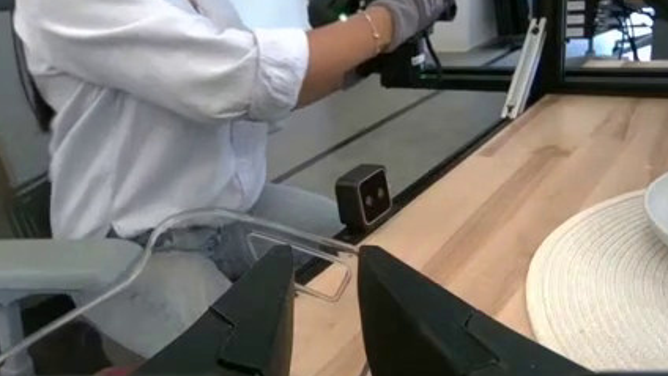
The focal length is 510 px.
Taking depth into account, the point at (x=574, y=115) and the point at (x=131, y=19) are 57 cm apart.
Taking the point at (x=382, y=232) as the reference, the point at (x=145, y=219) is farther away by 16 cm.
The photo places the point at (x=574, y=115) at a depth of 70 cm.
Seen from the camera, the point at (x=526, y=216) lies at a depth of 48 cm.
A string stretched from the point at (x=382, y=232) to the point at (x=219, y=356) would measure 44 cm.
Going straight from the point at (x=109, y=195) to the point at (x=526, y=216) covers 49 cm.
Weighing the point at (x=109, y=195) against the point at (x=131, y=19) for camera distance, the nearer is the point at (x=131, y=19).
Measured from the camera, the point at (x=219, y=356) is 6 cm away.
